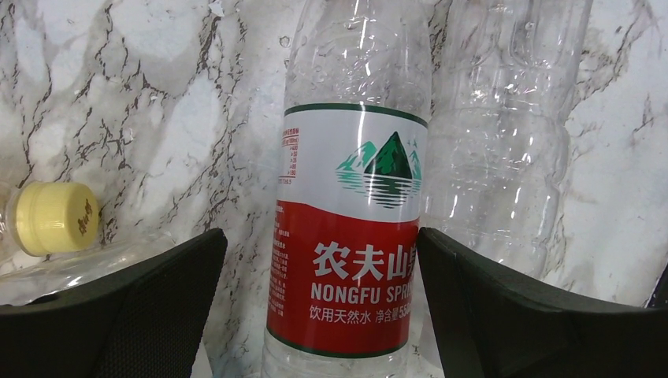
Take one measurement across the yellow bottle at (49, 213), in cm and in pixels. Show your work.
Real size ~ 2.9 cm
Opposite edges: (49, 183), (49, 253)
Size in the image = 253 - 183 = 70 px
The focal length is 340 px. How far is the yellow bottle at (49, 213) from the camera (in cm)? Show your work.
Distance = focal length * real size / size in the image = 340 * 2.9 / 70 = 14.1 cm
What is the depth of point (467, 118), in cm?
19.6
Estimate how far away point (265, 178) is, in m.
0.179
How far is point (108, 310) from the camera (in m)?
0.071
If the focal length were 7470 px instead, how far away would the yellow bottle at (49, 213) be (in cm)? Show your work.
Distance = focal length * real size / size in the image = 7470 * 2.9 / 70 = 309.5 cm
